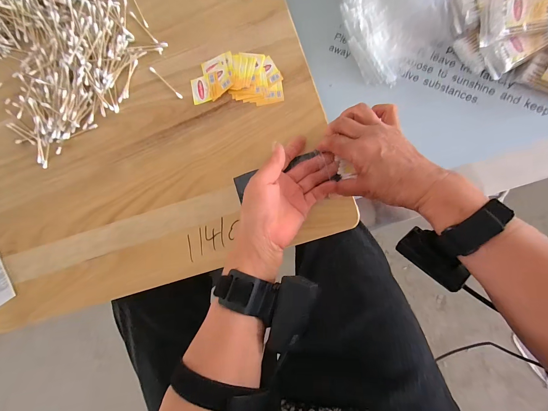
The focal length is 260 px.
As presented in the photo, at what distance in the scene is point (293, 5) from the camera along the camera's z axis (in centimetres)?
42.3

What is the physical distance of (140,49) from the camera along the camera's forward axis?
38.8 centimetres

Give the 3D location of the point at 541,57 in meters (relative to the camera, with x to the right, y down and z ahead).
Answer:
(0.348, -0.193, 0.334)

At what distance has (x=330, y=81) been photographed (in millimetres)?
395

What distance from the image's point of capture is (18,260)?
1.335ft

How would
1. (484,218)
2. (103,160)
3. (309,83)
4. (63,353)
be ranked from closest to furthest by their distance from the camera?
(484,218)
(309,83)
(103,160)
(63,353)

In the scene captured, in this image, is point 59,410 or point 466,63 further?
point 59,410

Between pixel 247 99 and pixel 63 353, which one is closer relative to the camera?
pixel 247 99

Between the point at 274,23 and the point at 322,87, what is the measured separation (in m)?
0.110

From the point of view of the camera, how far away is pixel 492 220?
0.211 metres

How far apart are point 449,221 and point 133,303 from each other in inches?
16.16

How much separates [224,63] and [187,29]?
8.7 cm

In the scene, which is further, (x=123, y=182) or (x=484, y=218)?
(x=123, y=182)

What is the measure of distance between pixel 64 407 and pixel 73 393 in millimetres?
58

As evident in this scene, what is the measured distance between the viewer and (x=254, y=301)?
0.823 feet

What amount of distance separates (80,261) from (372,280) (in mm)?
420

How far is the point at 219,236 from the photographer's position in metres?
0.355

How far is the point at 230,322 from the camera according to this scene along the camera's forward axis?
0.238 m

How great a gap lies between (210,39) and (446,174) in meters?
0.359

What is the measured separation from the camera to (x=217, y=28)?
37.8 centimetres

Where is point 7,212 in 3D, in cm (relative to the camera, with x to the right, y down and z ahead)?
(-42.7, 1.1, 41.3)

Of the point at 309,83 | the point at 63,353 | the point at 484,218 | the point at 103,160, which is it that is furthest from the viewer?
the point at 63,353

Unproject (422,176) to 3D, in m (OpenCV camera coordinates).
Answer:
(0.144, -0.028, 0.249)
